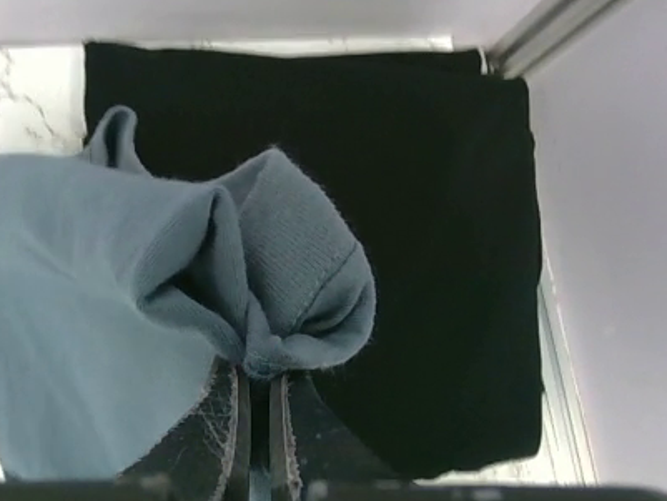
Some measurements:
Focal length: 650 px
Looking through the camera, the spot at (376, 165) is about 401 mm away.
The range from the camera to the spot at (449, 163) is 416 mm.
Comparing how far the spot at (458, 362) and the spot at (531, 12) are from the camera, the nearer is the spot at (458, 362).
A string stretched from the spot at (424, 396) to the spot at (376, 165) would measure 141 mm.
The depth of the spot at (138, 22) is 409 mm.
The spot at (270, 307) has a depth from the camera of 130 mm.
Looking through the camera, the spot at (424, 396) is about 388 mm away.
